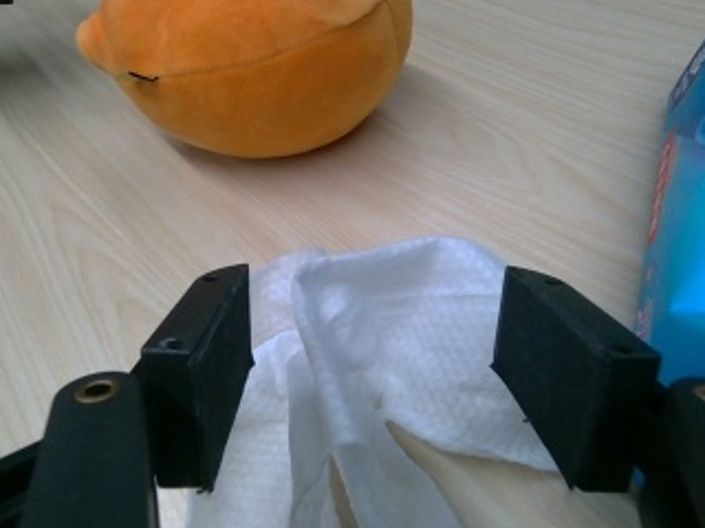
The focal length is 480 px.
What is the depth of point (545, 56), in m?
0.272
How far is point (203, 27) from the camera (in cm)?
18.0
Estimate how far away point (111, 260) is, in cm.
21.6
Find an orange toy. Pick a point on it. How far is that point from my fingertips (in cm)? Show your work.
Where the fingertips would meet: pixel (365, 291), depth ≈ 11.2 cm
Orange toy: pixel (258, 75), depth ≈ 18.7 cm
Forward = object depth − fingertip depth = 18.7 − 11.2 = 7.5 cm
Right of the fingertips ≈ -3.6 cm
Down from the fingertips ≈ -8.0 cm
Total distance = √(forward² + right² + down²) = √(7.5² + (-3.6)² + (-8.0)²) = 11.5 cm
